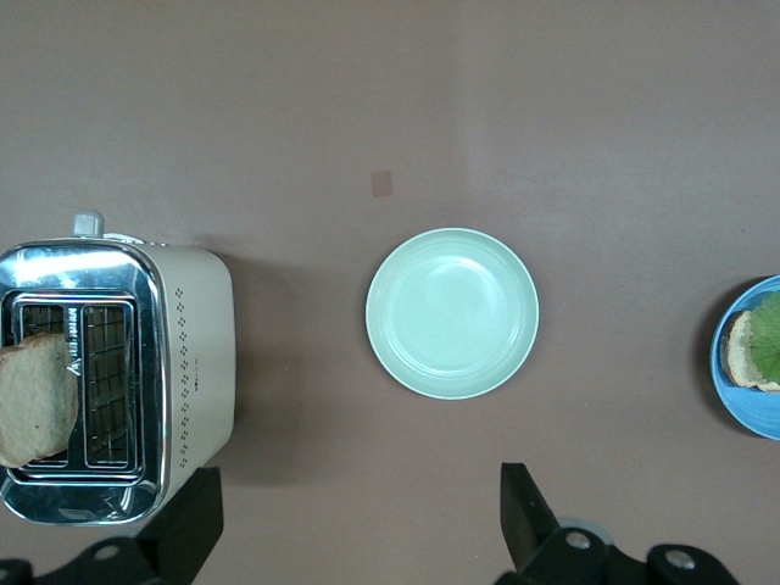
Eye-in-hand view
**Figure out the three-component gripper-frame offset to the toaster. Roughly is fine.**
Move 200 mm to the left, 32 mm up and 230 mm forward.

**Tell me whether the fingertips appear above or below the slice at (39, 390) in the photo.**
In the photo, the fingertips are below the slice at (39, 390).

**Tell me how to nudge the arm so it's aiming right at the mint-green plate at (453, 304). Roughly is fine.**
Translate 80 mm to the right and 20 mm up.

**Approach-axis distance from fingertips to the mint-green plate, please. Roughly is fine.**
Roughly 397 mm ahead of the tips.

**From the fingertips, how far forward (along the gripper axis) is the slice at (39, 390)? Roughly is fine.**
Approx. 221 mm.

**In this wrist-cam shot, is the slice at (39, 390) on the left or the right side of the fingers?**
Left for the slice at (39, 390).

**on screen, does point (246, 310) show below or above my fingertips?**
Point (246, 310) appears above the fingertips in the 2D image.

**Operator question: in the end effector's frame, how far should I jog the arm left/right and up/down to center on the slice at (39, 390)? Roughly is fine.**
To line the gripper up with the slice at (39, 390) in its own frame, it should move 284 mm to the left and 34 mm down.

